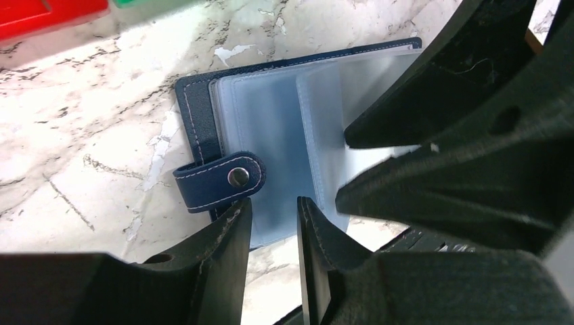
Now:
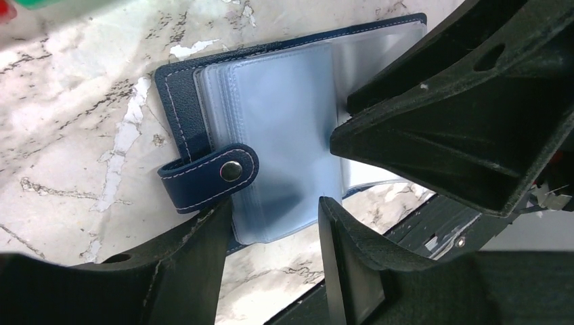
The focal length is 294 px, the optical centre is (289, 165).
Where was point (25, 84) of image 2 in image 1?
[97, 74]
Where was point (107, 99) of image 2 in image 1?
[160, 90]
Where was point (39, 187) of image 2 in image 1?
[97, 164]
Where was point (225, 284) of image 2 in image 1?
[248, 274]
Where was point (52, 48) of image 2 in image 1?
[122, 45]
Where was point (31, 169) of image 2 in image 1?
[93, 147]
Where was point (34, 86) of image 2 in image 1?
[104, 75]
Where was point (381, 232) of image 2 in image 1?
[392, 235]
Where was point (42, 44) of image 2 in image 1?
[114, 41]
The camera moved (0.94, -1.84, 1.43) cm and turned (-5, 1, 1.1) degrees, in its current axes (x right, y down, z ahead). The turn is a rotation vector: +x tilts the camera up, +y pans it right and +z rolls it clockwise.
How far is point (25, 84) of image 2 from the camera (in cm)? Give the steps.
Match in image 1: (97, 74)
Lens distortion: small
Corrected for the turn = (97, 74) rotated by (5, -1, -1.1) degrees = (81, 48)
Parallax in x = 81 - 25 = 56 px
Pixels from centre = 81 - 289 = -208 px
Depth = (focal length * move right - pixels from centre * move ahead) / parallax = (294 * 0.94 - (-208) * 1.43) / 56 = (276.36 - (-297.44)) / 56 = 573.8 / 56 = 10.2 cm
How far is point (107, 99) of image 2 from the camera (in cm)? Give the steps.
Match in image 1: (160, 90)
Lens distortion: small
Corrected for the turn = (160, 90) rotated by (5, -1, -1.1) degrees = (149, 64)
Parallax in x = 149 - 107 = 42 px
Pixels from centre = 149 - 289 = -140 px
Depth = (focal length * move right - pixels from centre * move ahead) / parallax = (294 * 0.94 - (-140) * 1.43) / 42 = (276.36 - (-200.2)) / 42 = 476.56 / 42 = 11.3 cm
